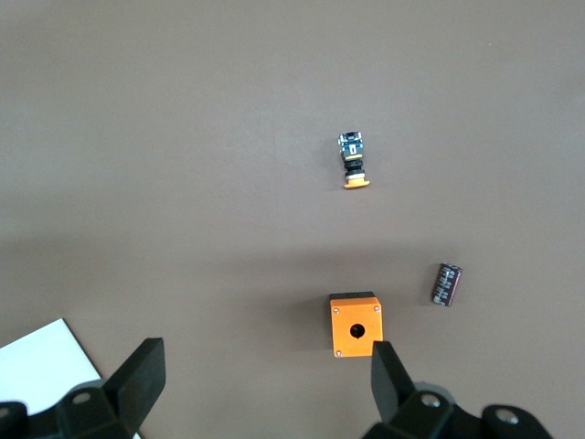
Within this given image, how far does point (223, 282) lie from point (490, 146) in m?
0.47

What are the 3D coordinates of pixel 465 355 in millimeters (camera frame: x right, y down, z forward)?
(277, 218, 570)

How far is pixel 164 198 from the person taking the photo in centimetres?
57.0

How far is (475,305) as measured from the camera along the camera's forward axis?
0.56 m

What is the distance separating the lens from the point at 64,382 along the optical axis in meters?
0.54

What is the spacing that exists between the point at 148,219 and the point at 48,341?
24.5cm

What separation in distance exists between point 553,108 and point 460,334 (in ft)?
1.23

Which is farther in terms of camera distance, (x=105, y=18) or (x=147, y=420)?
(x=147, y=420)

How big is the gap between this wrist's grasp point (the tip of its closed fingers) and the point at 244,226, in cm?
41.3

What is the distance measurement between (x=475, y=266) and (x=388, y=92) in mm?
303

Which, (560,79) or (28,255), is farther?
(28,255)

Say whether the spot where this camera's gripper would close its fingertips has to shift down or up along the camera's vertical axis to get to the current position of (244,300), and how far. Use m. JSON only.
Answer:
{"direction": "down", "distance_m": 0.071}

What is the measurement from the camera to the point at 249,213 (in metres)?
0.56

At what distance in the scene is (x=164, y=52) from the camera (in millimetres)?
545

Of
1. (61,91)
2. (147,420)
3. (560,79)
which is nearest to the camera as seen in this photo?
(560,79)

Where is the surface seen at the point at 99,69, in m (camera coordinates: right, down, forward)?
(-0.309, -0.240, 0.553)

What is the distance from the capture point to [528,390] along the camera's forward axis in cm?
57.0

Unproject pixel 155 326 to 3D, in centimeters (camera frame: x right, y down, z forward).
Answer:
(-23.5, 17.9, 59.4)

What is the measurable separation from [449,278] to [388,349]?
17.51 inches

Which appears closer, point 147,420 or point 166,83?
point 166,83

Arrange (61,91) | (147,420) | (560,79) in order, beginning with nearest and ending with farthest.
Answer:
(560,79) → (61,91) → (147,420)

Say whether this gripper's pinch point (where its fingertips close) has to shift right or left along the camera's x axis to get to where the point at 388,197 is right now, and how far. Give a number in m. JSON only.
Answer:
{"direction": "right", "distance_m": 0.156}

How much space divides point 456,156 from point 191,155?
41.2cm

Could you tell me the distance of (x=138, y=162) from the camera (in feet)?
1.86

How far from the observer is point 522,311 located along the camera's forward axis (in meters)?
0.56

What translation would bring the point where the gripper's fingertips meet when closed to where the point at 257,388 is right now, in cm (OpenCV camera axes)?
(-5.3, 22.3, 43.2)

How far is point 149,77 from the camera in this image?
55.0cm
